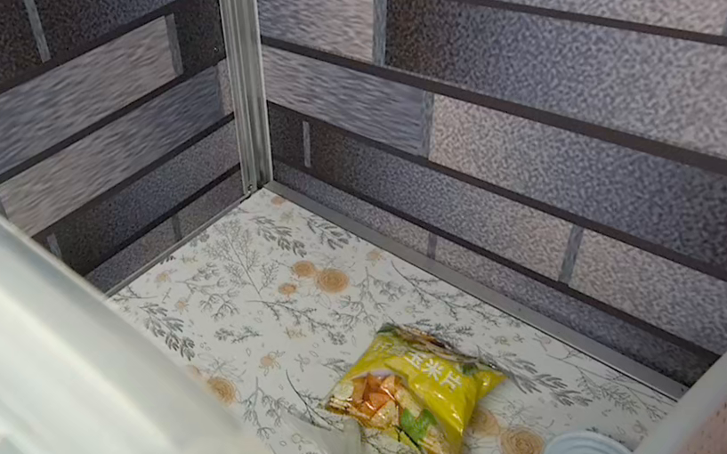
how far the spot at (252,304) from the yellow crinkled snack packet near (412,393)
Answer in centimetres.

22.3

For this photo, is the spot at (542,93) or the spot at (249,181) closer to the camera?

spot at (542,93)

what is distance of the yellow crinkled snack packet near (412,393) to the camera
Answer in centimetres.

59.1

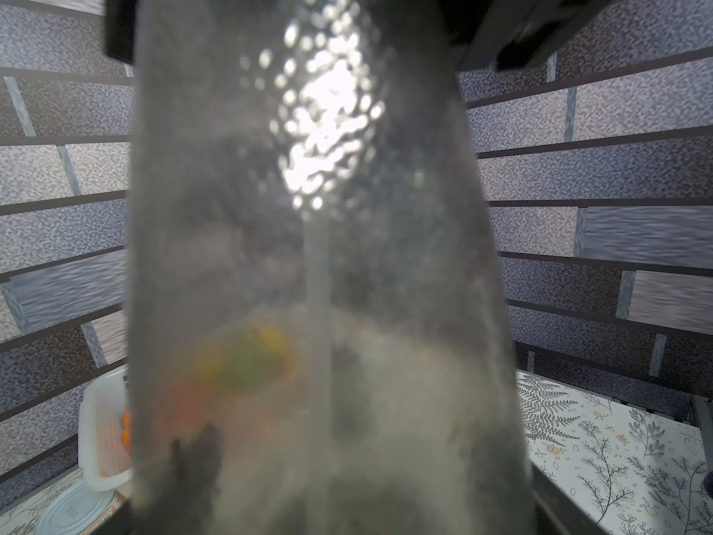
how far the spot at (552,351) from the spot at (6,494)
Answer in centimetres.

92.9

For this photo, is the spot at (52,183) or the spot at (552,351) closer to the camera?

spot at (52,183)

what is distance of the spot at (53,172) to the camera
Answer in centimetres.

43.5

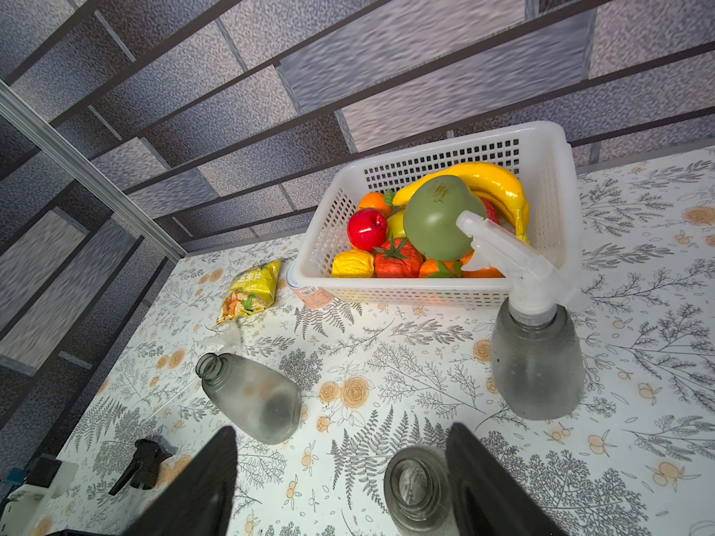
how far the spot at (456,332) from the spot at (682,516)
Answer in centimetres.

22.5

For this photo, is the spot at (682,516) or the spot at (313,338) closer to the camera?

spot at (682,516)

what is distance of the spot at (456,332) to the camera
Answer in centimetres.

40.9

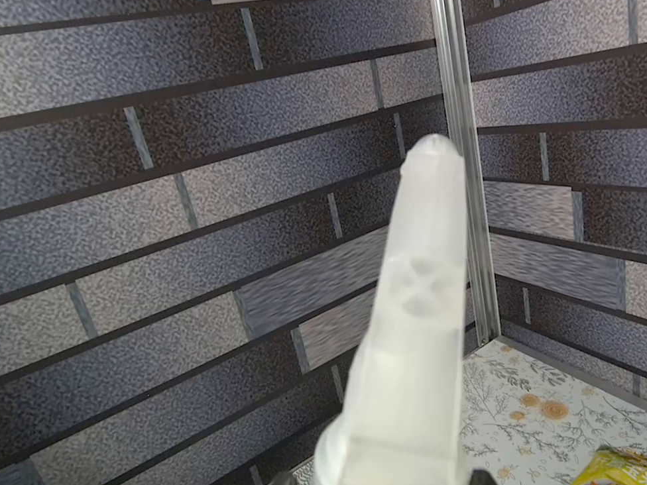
how far the spot at (165,73) from the spot at (511,126)
Answer in centimetres.

51.9

what is distance of the spot at (540,484) to the camera
Answer in centimetres.

53.9

